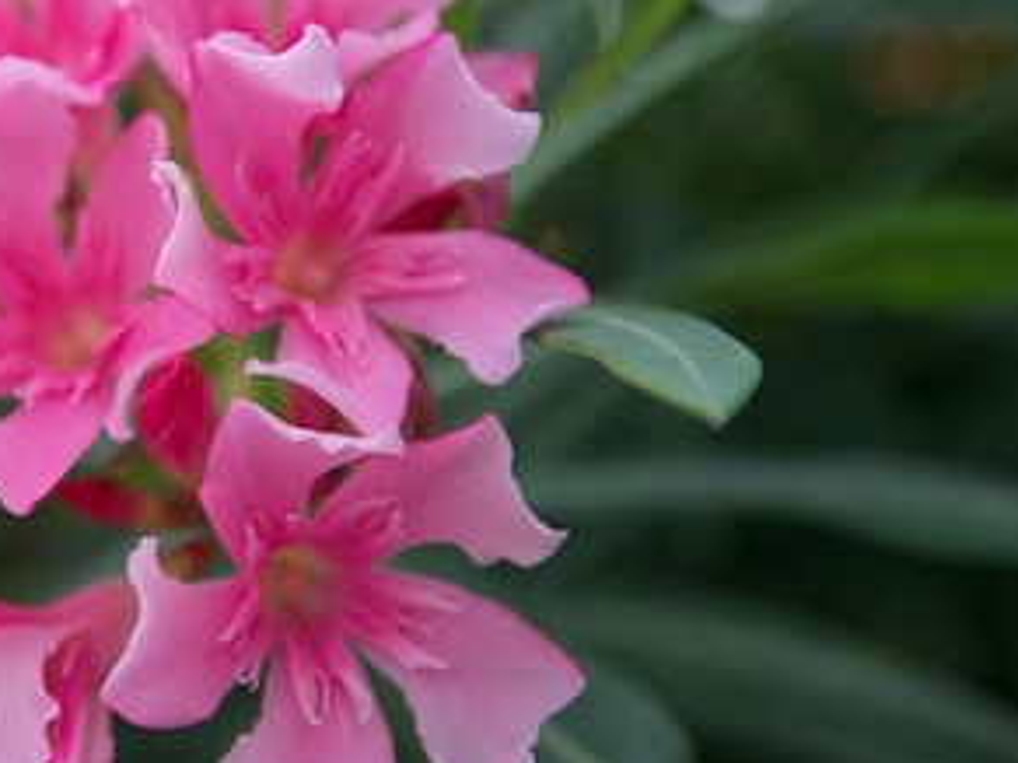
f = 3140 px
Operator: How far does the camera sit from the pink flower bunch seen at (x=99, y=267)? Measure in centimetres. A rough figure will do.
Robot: 33
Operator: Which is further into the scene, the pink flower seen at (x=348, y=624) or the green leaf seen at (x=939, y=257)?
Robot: green leaf
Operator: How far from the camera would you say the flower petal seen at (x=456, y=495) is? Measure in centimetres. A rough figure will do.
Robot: 31
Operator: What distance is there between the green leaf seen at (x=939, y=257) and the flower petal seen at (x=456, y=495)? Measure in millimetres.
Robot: 109
